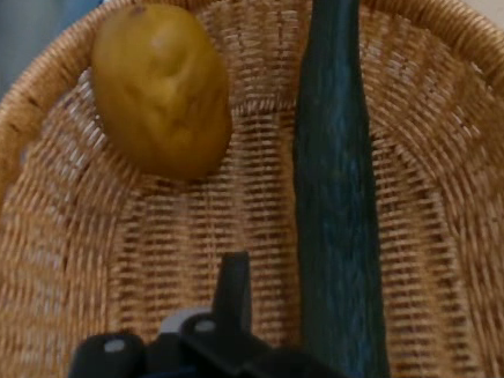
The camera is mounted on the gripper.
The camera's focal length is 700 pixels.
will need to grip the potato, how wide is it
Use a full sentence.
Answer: A gripper closing on the potato needs an opening of about 6.3 cm.
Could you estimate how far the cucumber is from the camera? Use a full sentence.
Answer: Looking through the camera, the cucumber is about 29.5 cm away.
